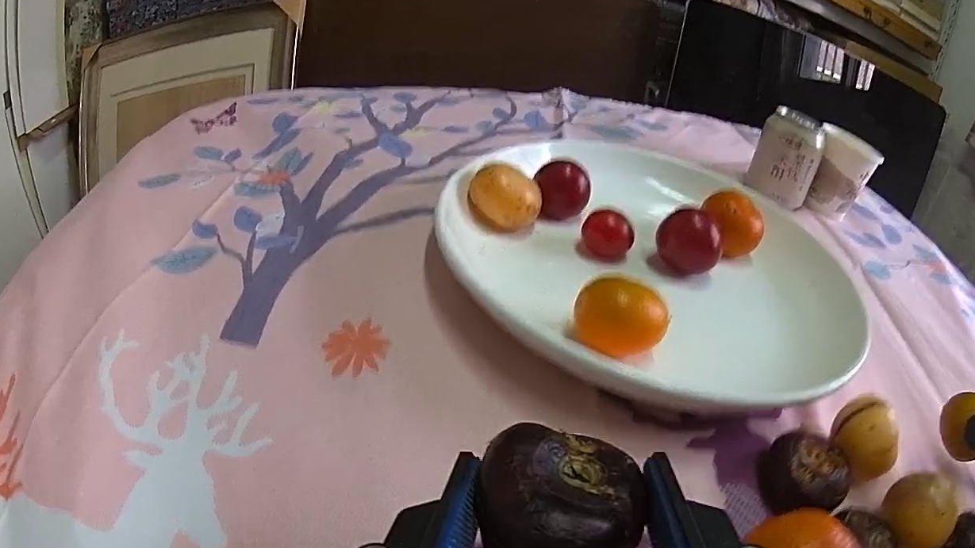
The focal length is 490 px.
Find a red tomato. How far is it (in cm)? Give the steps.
Pixel: (689, 240)
Edges: (669, 214), (709, 268)
Size in pixels = √((709 − 669)² + (268 − 214)²) = 67 px
True size ≈ 3.9 cm
Distance from the camera = focal length × true size ÷ size in pixels = 490 × 3.9 ÷ 67 = 28.5 cm
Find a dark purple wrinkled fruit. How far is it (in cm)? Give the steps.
Pixel: (561, 505)
Edges: (478, 494), (641, 535)
Size in pixels = √((641 − 478)² + (535 − 494)²) = 168 px
True size ≈ 3.8 cm
Distance from the camera = focal length × true size ÷ size in pixels = 490 × 3.8 ÷ 168 = 11.1 cm
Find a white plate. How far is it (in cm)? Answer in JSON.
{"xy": [768, 330], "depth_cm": 26.2}
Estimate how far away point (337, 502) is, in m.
0.15
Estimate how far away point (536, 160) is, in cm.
31.7
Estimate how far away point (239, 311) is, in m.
0.21
